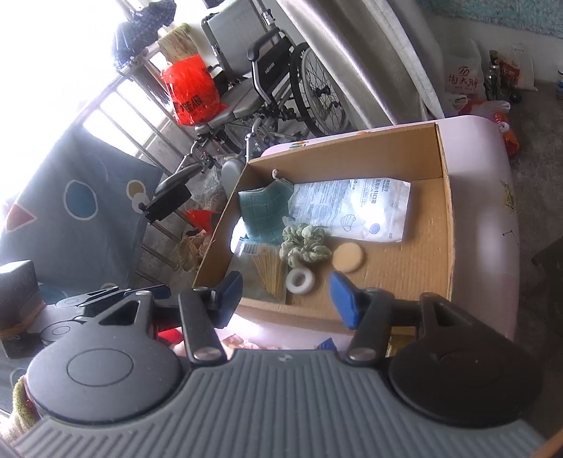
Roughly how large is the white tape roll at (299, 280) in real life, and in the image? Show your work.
Real size ≈ 4.8 cm
Edge pixels: (300, 267), (300, 294)
Size in the image = 294 - 267 = 27 px
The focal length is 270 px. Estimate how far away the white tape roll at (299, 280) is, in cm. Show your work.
Distance = focal length × real size / size in the image = 270 × 4.8 / 27 = 48.0 cm
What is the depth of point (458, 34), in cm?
87.6
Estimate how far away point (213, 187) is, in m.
1.536
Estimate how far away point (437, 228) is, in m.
0.376
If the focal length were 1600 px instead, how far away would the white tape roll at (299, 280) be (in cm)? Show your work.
Distance = focal length × real size / size in the image = 1600 × 4.8 / 27 = 284.4 cm
